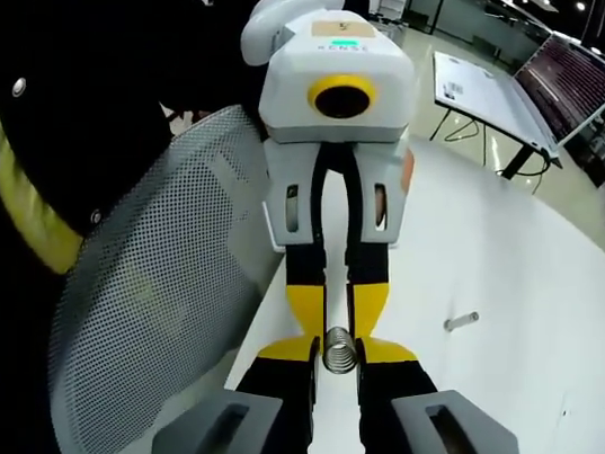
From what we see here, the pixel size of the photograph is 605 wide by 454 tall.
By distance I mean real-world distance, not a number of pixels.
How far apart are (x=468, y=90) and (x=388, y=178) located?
1.261 feet

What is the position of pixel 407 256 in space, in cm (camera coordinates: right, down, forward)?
(14.0, 3.9, 29.5)

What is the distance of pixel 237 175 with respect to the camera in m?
0.232

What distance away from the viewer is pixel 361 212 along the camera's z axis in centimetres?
13.0

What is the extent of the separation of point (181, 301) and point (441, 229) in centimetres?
35.3

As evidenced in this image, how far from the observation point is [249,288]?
27.7cm

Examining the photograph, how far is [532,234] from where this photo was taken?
1.015ft

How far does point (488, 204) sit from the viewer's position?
34.4cm

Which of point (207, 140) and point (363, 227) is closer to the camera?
point (363, 227)

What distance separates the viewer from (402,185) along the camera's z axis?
129 millimetres

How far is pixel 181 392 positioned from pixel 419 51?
415.9 cm

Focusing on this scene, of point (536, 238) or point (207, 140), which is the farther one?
point (536, 238)

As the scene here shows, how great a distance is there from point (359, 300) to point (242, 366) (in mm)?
186

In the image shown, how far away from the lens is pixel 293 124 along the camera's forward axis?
109mm

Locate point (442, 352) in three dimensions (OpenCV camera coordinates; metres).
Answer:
(0.167, 0.155, 0.226)

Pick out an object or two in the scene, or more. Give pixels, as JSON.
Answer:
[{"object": "spring", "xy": [336, 348]}]

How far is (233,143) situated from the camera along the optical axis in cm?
21.8

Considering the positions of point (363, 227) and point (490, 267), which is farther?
point (490, 267)
